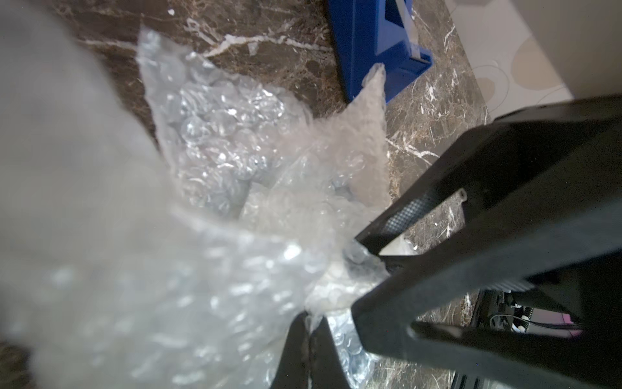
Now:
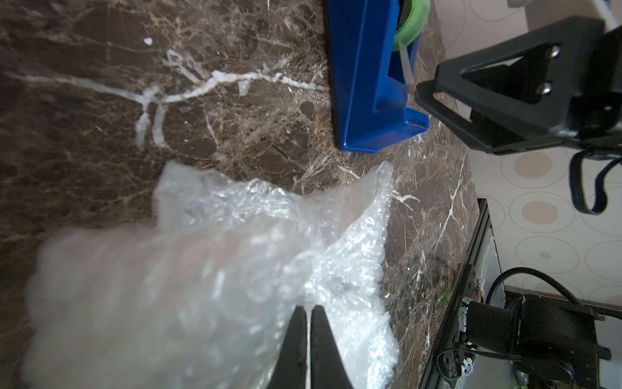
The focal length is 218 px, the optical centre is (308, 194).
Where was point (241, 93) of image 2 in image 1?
[251, 53]
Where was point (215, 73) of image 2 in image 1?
[227, 36]
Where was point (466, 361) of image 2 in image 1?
[516, 327]
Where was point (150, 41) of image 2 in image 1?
[172, 12]
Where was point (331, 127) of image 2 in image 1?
[338, 84]
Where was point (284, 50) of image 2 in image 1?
[286, 16]
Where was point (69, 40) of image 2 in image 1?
[113, 13]
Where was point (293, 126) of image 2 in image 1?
[301, 82]
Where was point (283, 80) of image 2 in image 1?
[287, 41]
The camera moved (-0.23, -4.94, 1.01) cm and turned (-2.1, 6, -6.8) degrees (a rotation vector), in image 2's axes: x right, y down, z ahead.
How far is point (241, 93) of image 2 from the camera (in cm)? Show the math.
Match in image 1: (251, 53)
Lens distortion: small, but non-square pixels can throw off triangulation
Estimated depth ≈ 15.2 cm
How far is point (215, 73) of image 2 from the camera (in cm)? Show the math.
Match in image 1: (227, 36)
Lens distortion: small, but non-square pixels can throw off triangulation
Estimated depth ≈ 14.2 cm
